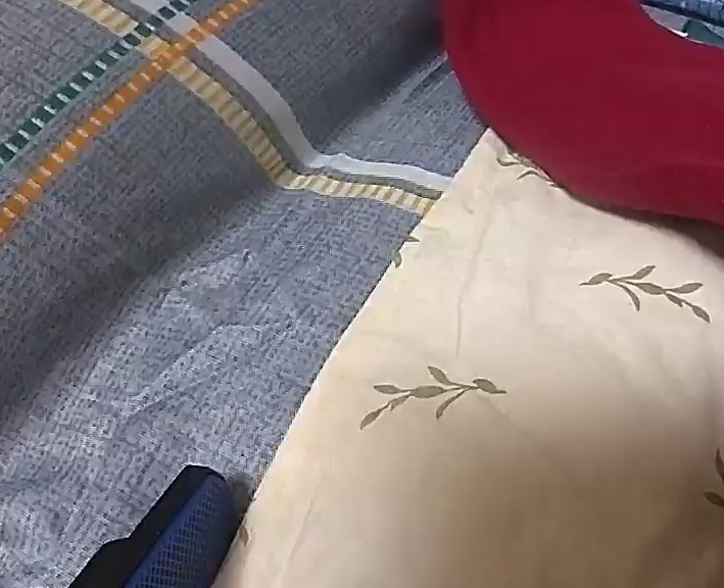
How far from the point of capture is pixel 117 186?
0.155 m

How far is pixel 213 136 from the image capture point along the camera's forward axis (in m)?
0.173

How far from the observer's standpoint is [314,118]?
7.70 inches

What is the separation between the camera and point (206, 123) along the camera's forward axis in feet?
0.561

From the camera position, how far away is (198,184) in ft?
0.561

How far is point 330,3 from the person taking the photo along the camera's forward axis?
0.645 feet

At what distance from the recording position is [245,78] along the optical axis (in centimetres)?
17.8
